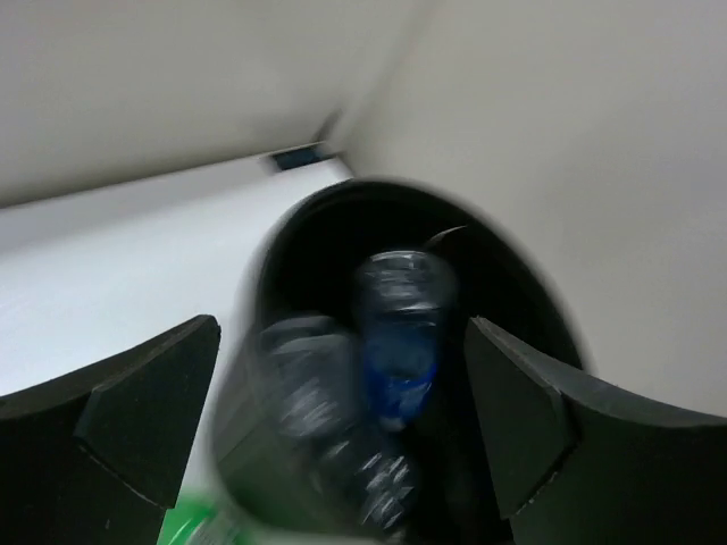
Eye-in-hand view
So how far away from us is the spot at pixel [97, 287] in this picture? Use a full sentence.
The depth of the spot at pixel [97, 287] is 44.2 cm.
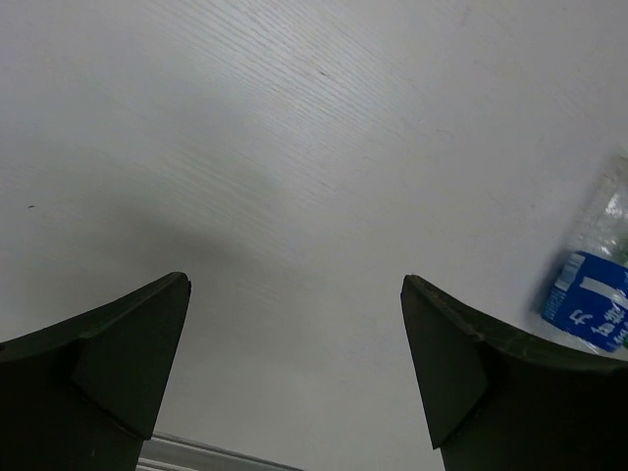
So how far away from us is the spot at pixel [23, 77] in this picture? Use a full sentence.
The depth of the spot at pixel [23, 77] is 21.4 cm.
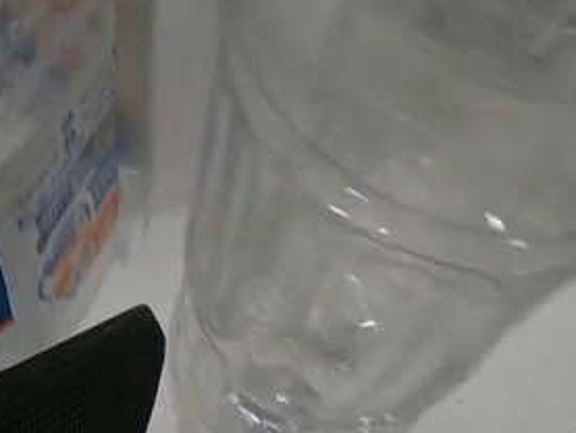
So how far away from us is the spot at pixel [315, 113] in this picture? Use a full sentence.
The depth of the spot at pixel [315, 113] is 17.6 cm.
